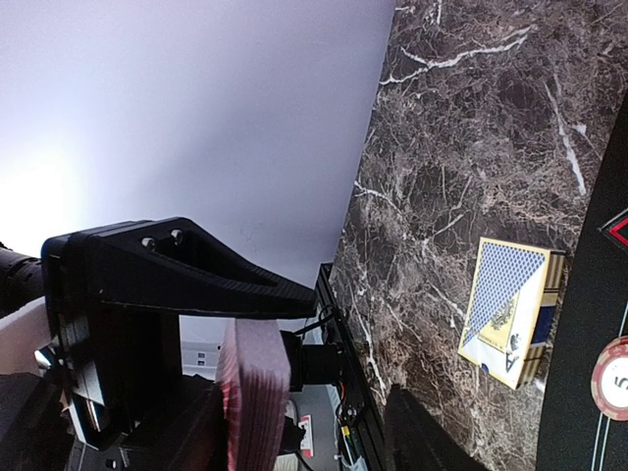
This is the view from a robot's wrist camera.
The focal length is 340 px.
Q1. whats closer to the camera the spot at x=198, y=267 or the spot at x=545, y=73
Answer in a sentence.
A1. In the depth comparison of the spot at x=198, y=267 and the spot at x=545, y=73, the closer one is the spot at x=198, y=267.

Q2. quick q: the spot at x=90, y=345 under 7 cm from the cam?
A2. no

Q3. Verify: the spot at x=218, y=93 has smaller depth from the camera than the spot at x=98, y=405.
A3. no

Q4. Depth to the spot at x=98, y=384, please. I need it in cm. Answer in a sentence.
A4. The scene depth at the spot at x=98, y=384 is 10.2 cm.

